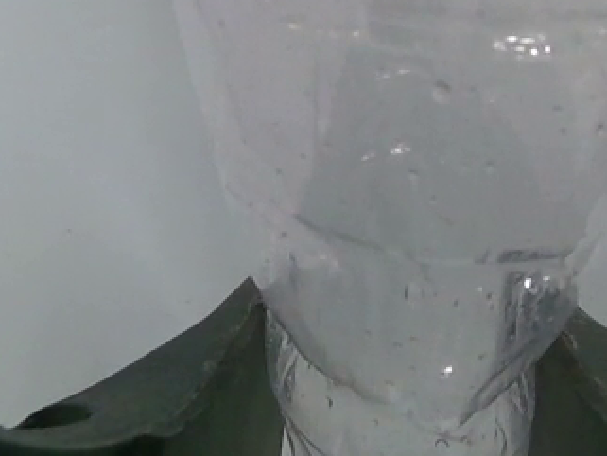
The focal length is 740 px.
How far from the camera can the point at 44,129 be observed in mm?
344

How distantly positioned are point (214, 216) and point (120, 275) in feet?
0.144

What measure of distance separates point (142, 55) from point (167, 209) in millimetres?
78

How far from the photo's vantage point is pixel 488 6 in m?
0.278

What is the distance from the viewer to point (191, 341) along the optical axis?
0.105 meters

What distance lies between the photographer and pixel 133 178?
0.317 m

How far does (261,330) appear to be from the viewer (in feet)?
0.384

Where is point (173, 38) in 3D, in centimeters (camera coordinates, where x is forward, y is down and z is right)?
(33.4, -8.4, -5.7)

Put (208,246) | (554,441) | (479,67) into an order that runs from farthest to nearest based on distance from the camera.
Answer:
(208,246) → (479,67) → (554,441)

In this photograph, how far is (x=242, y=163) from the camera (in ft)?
0.975

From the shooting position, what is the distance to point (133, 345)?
0.957 ft

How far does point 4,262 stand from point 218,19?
0.442 feet

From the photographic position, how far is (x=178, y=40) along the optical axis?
1.090 feet

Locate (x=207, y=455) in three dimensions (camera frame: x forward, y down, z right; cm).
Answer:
(8.5, 2.5, -1.0)

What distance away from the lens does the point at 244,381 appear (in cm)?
10.2

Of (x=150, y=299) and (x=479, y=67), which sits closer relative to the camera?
(x=479, y=67)

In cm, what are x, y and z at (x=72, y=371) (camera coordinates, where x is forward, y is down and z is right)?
(29.8, 5.4, -8.6)

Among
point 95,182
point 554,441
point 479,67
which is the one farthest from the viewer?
point 95,182

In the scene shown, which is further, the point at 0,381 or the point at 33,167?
the point at 33,167

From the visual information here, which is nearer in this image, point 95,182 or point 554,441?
point 554,441

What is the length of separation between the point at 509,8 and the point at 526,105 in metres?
0.042

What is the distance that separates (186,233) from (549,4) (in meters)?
0.167

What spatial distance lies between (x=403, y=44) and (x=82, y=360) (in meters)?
0.173
